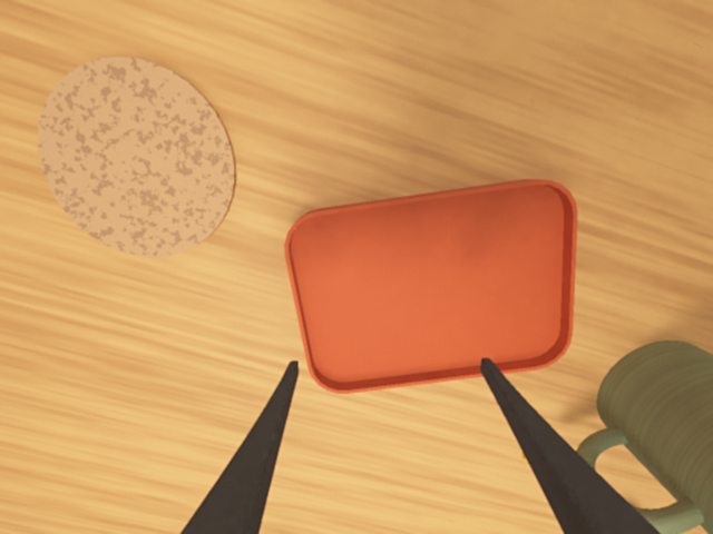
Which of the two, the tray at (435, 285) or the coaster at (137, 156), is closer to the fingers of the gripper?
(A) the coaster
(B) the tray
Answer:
B
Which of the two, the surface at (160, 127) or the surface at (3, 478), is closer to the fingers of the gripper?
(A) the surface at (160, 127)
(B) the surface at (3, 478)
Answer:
A
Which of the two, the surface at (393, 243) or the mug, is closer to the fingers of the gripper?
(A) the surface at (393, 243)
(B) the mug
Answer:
A
